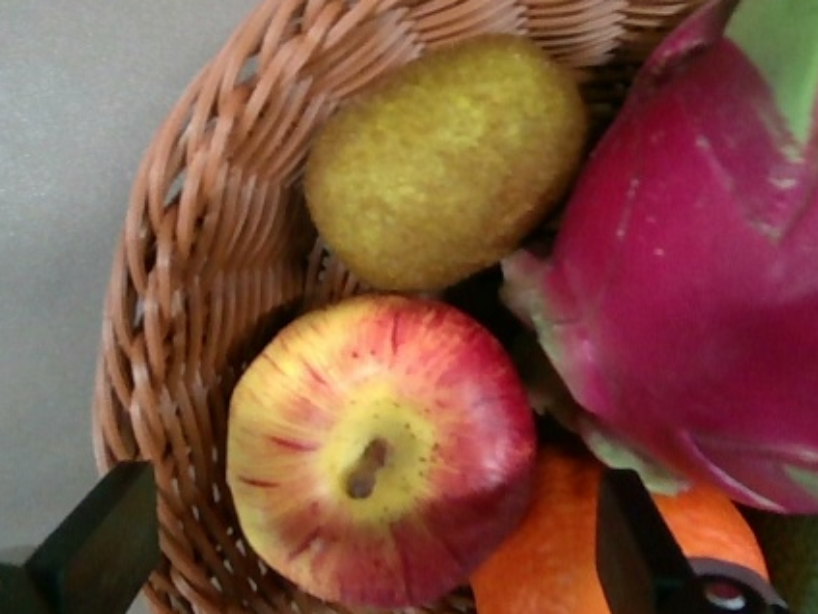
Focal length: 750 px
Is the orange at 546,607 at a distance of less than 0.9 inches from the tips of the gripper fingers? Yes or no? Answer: No.
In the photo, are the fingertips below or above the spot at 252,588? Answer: Above.
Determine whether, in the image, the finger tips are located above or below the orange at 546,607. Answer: Above.
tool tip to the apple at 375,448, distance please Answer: Approximately 0.7 inches.
